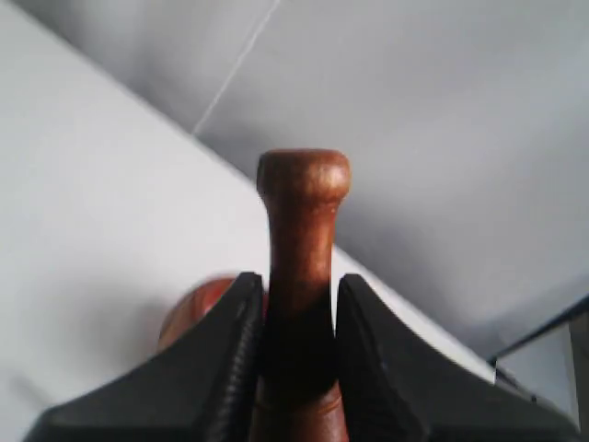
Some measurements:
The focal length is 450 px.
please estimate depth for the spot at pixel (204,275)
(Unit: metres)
Approximately 0.511 m.

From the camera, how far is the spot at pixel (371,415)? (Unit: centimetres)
Approximately 7.8 cm.

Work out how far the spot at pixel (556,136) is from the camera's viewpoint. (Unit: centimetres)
Approximately 57.2 cm.

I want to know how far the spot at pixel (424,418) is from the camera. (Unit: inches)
Approximately 2.2 in.

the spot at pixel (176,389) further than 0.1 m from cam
No.

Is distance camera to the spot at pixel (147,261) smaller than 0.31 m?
No.

